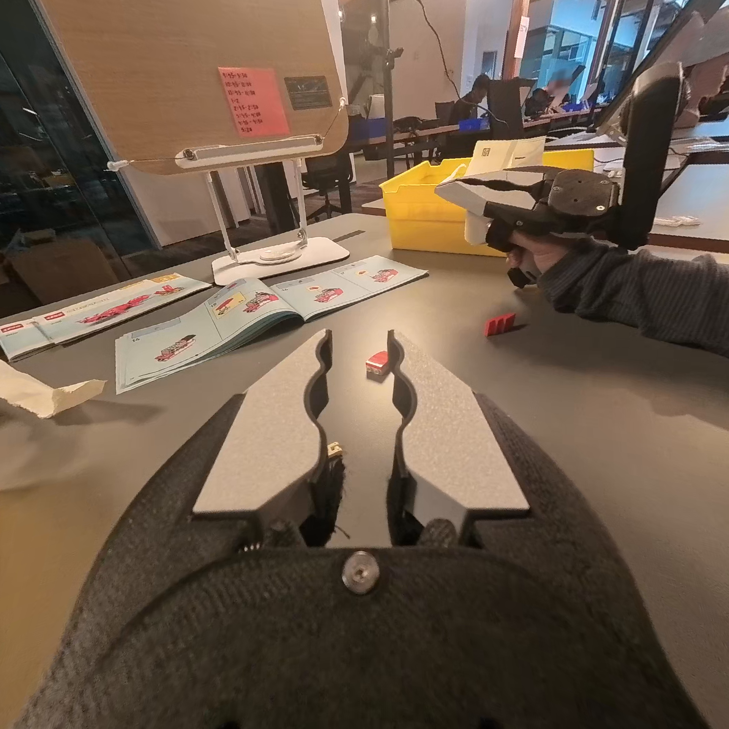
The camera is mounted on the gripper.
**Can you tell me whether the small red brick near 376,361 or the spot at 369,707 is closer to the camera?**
The spot at 369,707.

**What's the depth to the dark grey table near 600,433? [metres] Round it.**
About 0.20 metres.

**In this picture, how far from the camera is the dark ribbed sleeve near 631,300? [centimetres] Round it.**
About 27 centimetres.

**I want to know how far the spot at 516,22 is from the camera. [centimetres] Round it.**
About 436 centimetres.

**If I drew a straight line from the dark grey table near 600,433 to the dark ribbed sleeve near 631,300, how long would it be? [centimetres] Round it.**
About 15 centimetres.

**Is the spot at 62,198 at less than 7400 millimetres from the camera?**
Yep.

